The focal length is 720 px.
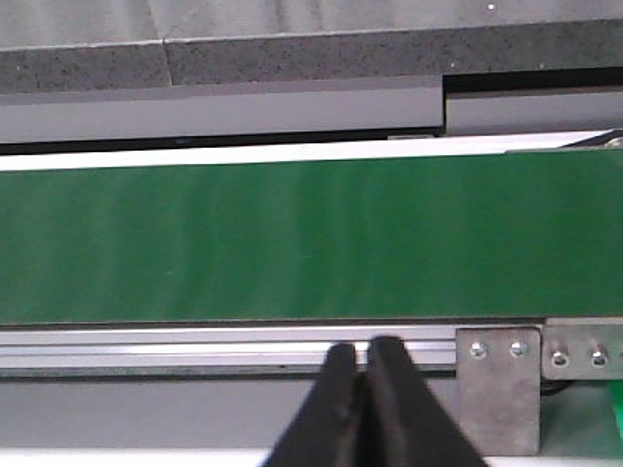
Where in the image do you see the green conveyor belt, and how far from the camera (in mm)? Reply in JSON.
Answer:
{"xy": [274, 237], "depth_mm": 352}

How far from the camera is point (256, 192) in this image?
39.2cm

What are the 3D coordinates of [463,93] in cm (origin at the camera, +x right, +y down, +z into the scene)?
(12.3, -11.3, 57.1)

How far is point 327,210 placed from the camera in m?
0.368

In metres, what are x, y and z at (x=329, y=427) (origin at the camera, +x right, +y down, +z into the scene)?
(0.002, 0.023, 0.088)

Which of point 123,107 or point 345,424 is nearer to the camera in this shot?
point 345,424

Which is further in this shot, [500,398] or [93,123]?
[93,123]

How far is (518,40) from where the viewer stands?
1.729 feet

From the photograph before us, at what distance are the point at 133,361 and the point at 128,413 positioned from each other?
0.057 meters

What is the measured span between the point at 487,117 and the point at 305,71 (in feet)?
0.496

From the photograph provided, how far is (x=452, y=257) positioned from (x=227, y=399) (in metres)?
0.130

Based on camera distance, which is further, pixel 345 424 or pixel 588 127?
pixel 588 127

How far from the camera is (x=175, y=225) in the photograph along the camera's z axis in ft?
1.228

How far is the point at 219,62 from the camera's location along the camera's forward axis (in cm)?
57.1

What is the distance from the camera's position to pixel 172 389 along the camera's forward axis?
36.9 centimetres

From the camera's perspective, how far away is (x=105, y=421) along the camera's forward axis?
358mm

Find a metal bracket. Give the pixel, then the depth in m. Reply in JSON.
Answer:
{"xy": [502, 383], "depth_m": 0.284}

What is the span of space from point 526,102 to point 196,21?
11.06 inches

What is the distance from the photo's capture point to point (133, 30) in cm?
60.5
